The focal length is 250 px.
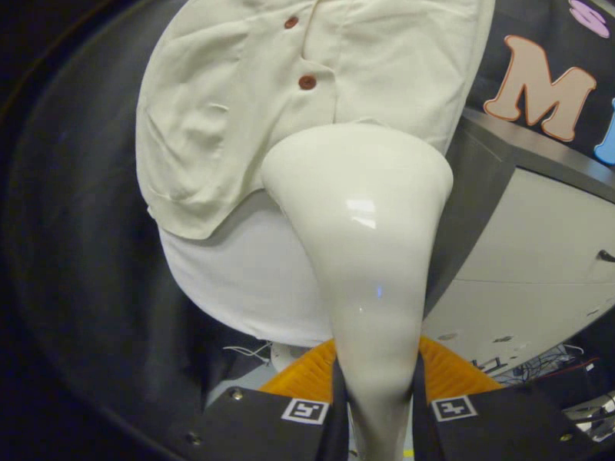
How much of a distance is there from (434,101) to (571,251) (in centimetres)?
23.2

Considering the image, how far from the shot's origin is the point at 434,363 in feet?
0.289

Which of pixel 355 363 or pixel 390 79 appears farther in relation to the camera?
pixel 390 79

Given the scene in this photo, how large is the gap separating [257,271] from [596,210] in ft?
1.257

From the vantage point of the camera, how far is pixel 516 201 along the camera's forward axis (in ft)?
0.469

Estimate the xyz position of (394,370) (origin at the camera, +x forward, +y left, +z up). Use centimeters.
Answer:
(8.7, -3.2, -7.1)

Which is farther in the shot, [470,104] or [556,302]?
[470,104]

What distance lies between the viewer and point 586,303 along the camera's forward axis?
19.0 cm

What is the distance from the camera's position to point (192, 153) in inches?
8.89

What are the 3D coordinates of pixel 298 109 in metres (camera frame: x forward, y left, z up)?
(0.184, 0.015, 0.114)

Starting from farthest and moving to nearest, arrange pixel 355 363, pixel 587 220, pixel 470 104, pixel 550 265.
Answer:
pixel 470 104, pixel 550 265, pixel 587 220, pixel 355 363

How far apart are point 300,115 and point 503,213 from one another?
7.59 inches

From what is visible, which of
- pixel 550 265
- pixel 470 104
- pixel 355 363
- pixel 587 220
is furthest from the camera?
pixel 470 104

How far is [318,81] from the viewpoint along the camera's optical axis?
170mm

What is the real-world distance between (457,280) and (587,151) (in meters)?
0.744

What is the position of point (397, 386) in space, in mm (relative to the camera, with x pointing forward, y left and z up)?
(83, -32, -80)

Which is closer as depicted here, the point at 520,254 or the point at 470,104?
the point at 520,254

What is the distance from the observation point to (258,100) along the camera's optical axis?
0.184 metres

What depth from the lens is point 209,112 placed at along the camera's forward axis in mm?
200

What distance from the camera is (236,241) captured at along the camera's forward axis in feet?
0.889

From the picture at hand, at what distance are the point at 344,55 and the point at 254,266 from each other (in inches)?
10.24

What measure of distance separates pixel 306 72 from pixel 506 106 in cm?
55.5

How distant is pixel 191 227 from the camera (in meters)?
0.271
